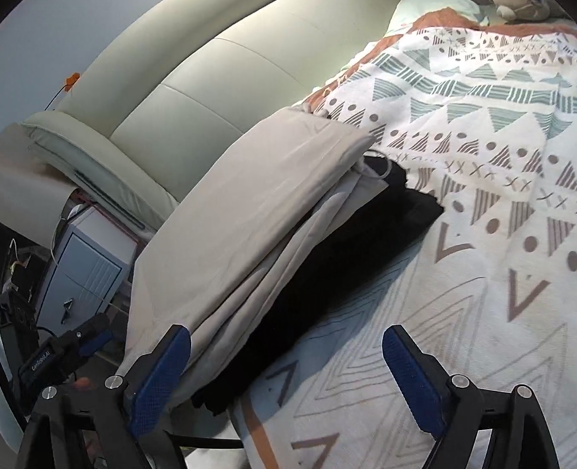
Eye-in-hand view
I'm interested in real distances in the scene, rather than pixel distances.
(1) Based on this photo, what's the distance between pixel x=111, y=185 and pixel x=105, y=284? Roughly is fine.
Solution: 0.28 m
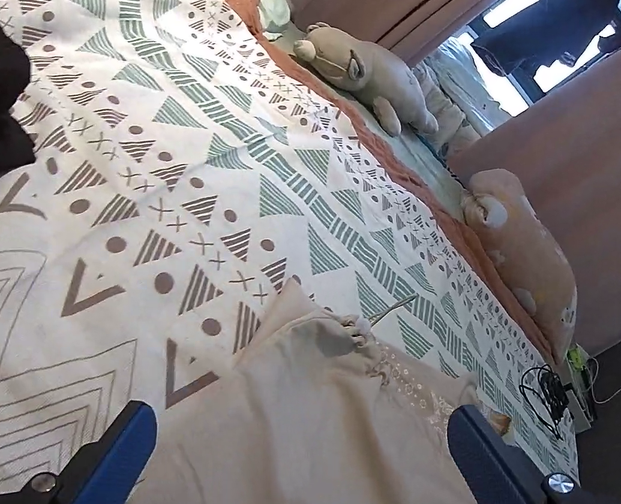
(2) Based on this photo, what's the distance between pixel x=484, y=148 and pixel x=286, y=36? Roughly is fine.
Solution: 0.88 m
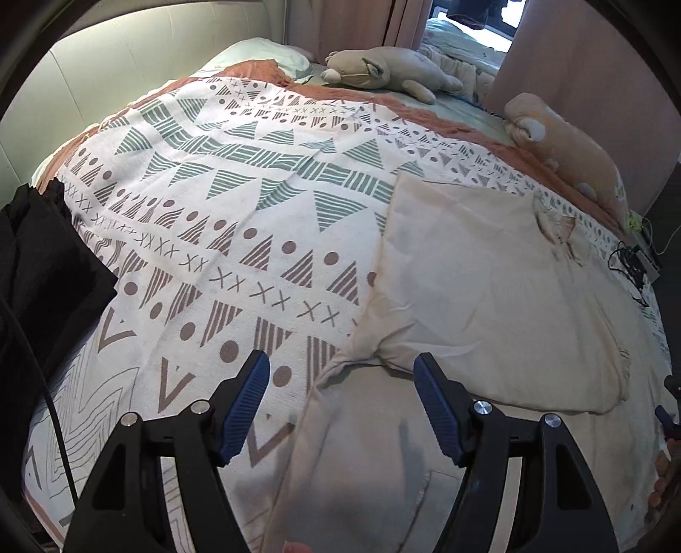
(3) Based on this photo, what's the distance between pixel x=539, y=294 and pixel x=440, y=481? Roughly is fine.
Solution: 0.25 m
